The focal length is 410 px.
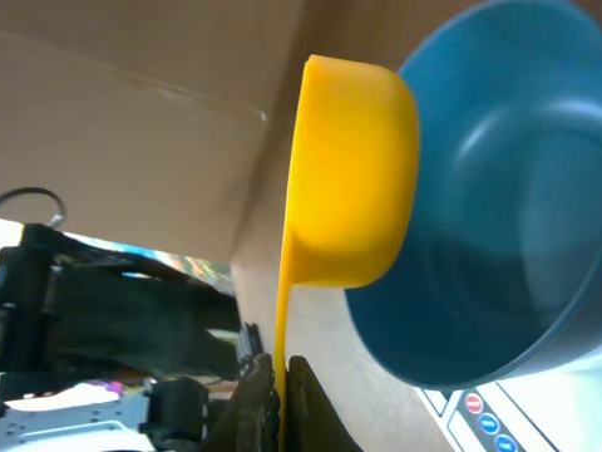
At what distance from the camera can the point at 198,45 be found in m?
0.859

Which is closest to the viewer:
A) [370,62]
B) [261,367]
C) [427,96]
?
[261,367]

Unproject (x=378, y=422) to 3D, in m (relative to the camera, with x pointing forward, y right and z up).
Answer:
(0.356, 0.067, -0.171)

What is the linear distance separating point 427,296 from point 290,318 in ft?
1.233

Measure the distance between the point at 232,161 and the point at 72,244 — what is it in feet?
2.222

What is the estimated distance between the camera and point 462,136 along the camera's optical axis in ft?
0.815

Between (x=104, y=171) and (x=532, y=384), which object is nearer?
(x=532, y=384)

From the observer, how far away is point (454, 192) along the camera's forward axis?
0.259 m

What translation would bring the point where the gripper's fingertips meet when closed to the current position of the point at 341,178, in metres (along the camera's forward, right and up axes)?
(0.002, 0.014, 0.046)

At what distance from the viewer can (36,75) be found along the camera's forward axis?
2.639 feet

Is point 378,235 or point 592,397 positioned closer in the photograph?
point 378,235

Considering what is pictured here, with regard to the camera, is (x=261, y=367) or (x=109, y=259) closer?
(x=261, y=367)

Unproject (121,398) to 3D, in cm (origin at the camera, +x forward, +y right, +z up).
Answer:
(52.2, -23.6, -22.6)

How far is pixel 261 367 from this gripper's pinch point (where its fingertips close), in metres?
0.014

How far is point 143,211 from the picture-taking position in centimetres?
98.9

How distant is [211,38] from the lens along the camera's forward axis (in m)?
0.859

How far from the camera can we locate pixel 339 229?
0.320 ft

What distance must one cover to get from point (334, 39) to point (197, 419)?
596 mm

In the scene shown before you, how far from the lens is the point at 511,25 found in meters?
0.171

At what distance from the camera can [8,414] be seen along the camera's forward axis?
0.506 m

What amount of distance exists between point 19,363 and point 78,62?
0.714m

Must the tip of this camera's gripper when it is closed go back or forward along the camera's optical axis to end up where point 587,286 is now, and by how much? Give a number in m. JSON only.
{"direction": "forward", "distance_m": 0.019}

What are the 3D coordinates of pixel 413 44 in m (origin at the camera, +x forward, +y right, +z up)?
(0.426, 0.116, 0.188)

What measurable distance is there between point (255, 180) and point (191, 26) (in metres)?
0.359

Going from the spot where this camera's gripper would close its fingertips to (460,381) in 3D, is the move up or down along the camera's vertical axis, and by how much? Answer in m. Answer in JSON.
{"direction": "down", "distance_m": 0.023}

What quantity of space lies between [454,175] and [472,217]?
0.099 ft

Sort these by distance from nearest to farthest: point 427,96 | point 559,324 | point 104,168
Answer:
point 559,324
point 427,96
point 104,168
